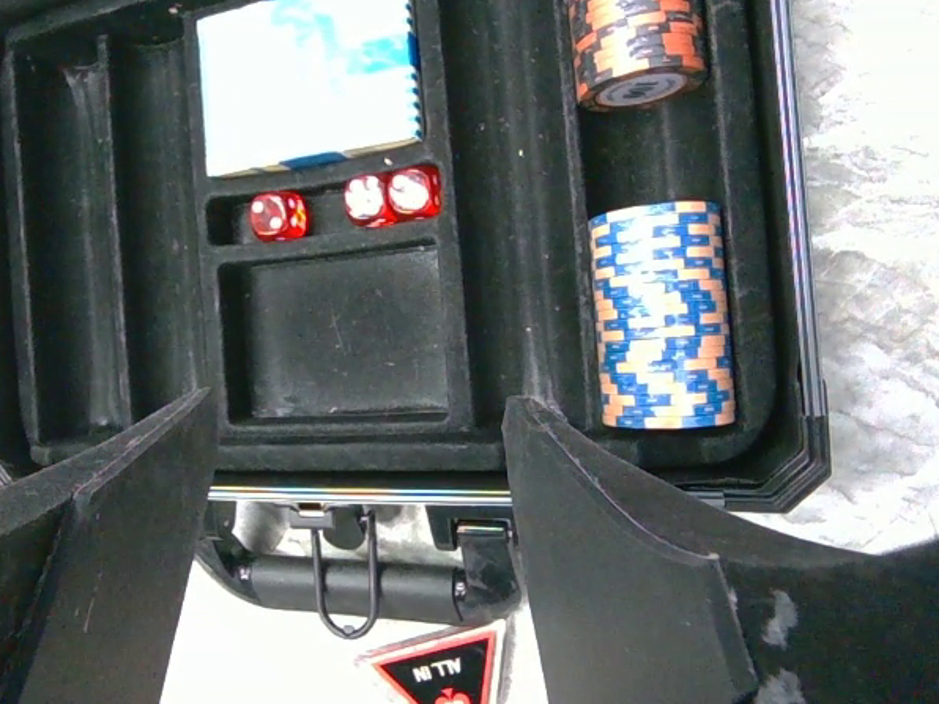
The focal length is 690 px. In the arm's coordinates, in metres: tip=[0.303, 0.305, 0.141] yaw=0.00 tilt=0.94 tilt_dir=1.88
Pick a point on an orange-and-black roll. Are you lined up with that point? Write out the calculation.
Orange-and-black roll: pixel (638, 30)
Where the gripper would land if it went straight down: (478, 376)
Gap right in the picture ≈ 0.055 m
Gap up in the picture ≈ 0.106 m
Picture right, in the arm's axes = (cos(yaw), sin(yaw)) = (cos(0.00), sin(0.00)) = (1.000, 0.000)
Picture up, in the arm's axes = (-sin(yaw), cos(yaw)) = (0.000, 1.000)
Move = gap right × picture right + gap up × picture up = 0.055 × (1.000, 0.000) + 0.106 × (0.000, 1.000) = (0.055, 0.106) m
Target = tip + move = (0.303, 0.305) + (0.055, 0.106) = (0.358, 0.411) m
Length of the move = √(0.055² + 0.106²) = 0.119 m
Lined up (within 0.02 m)? 0.119 ≥ 0.02, so no
